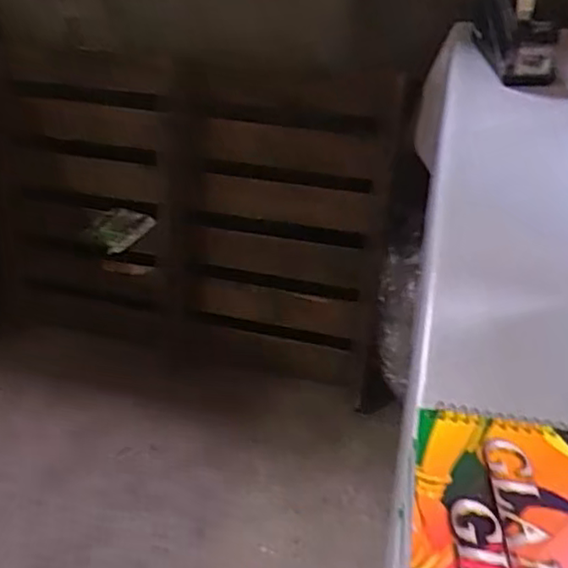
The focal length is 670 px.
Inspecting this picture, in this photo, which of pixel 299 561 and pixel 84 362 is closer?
pixel 299 561

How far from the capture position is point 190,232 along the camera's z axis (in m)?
1.502

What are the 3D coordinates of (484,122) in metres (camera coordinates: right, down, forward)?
(0.257, -0.207, 0.863)

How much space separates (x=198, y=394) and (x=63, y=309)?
39.3 centimetres

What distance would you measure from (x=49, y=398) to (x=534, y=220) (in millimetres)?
1208

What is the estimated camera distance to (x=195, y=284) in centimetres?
154.0

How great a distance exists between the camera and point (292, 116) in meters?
1.387

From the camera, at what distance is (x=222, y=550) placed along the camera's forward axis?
1258 millimetres

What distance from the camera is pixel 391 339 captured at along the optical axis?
4.593 feet

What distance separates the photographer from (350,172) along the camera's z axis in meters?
1.373

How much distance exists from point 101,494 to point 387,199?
84.1 centimetres

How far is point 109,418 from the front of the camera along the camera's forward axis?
58.13 inches

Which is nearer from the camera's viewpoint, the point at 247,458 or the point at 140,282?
the point at 247,458

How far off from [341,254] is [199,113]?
1.371 ft

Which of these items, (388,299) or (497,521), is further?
(388,299)

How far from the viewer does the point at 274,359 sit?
1.535m

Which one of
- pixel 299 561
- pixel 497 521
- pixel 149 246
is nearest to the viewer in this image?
pixel 497 521

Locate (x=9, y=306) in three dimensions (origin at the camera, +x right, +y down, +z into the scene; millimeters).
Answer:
(-665, 53, 1595)

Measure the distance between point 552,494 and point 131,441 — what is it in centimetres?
122.5

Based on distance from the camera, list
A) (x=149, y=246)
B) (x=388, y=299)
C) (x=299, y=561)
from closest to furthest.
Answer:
(x=299, y=561), (x=388, y=299), (x=149, y=246)

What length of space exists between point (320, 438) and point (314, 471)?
8.1cm

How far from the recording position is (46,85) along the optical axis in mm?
1429

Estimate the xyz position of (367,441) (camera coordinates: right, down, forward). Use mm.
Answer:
(178, 334, 1418)
